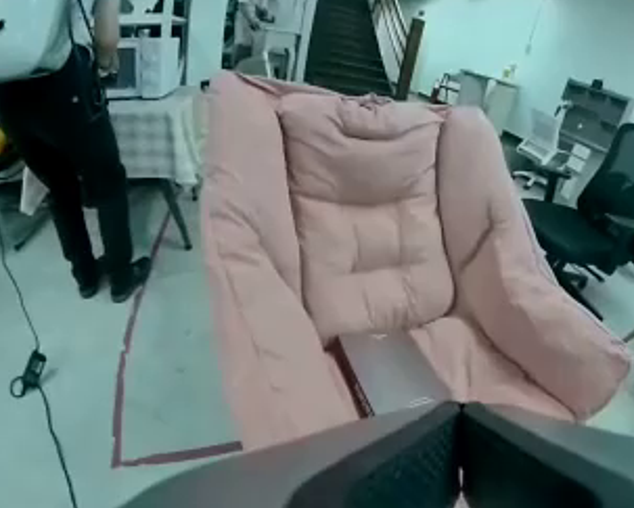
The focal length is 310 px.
Query: Find the distance between point (287,7) and the camera. In meters, please. Answer in a sentence.
Result: It's 3.8 m away.
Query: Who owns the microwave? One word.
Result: Unknown
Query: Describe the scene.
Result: A large cushioned armchair with a flat, book-like object on its seat fills the middle of an indoor room. A person in dark trousers stands on the left by a table with a checked cloth and a microwave. Stairs, desks and office chairs are visible in the background.
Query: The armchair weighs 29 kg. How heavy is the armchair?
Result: 29 kg
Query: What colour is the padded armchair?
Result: The padded armchair is pink.
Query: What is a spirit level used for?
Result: A spirit level is used to check whether a surface is level or upright.
